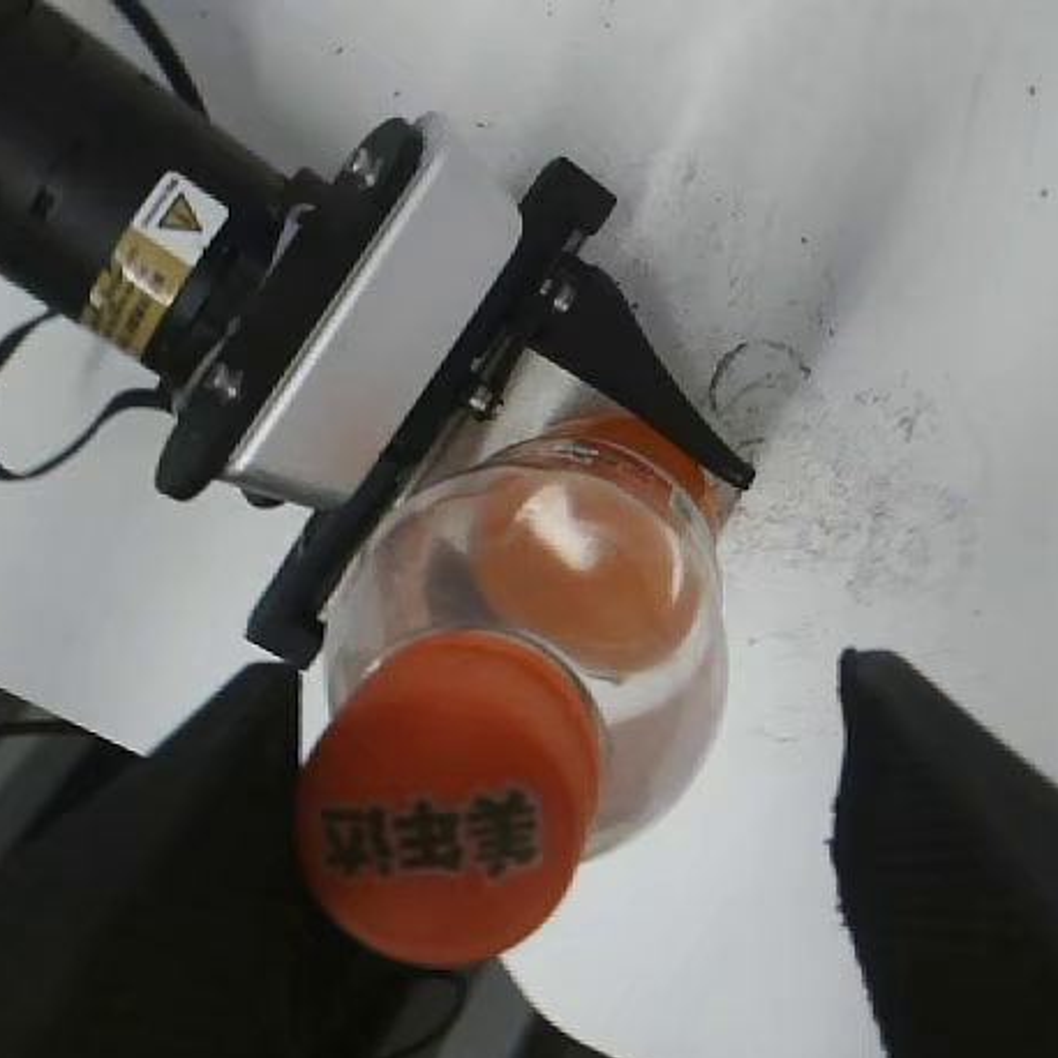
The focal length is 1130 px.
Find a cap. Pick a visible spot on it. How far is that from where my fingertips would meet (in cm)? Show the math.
Where the fingertips would meet: at (573, 748), depth ≈ 12.1 cm
Cap: at (449, 791), depth ≈ 10.6 cm
Ahead = object depth - fingertip depth = 10.6 - 12.1 = -1.5 cm
Right of the fingertips ≈ -1.2 cm
Down from the fingertips ≈ 0.1 cm
Total distance = √(ahead² + right² + down²) = √((-1.5)² + (-1.2)² + 0.1²) = 1.9 cm
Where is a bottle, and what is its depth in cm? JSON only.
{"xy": [525, 657], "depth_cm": 11.6}
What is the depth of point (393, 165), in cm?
19.2
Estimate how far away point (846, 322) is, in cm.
32.7
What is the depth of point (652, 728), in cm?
15.3
